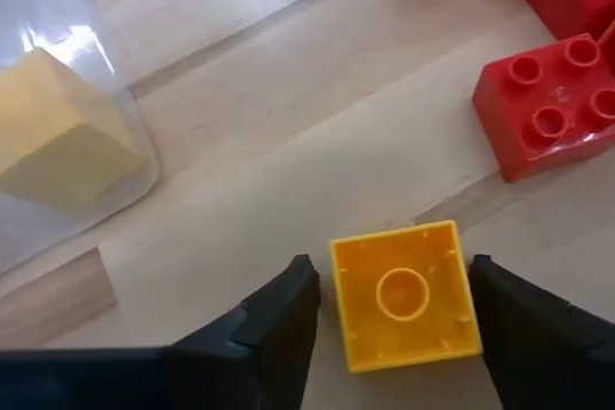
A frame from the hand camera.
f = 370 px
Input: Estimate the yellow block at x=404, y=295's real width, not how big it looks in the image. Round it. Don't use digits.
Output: three centimetres
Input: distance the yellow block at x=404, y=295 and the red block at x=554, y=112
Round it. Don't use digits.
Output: six centimetres
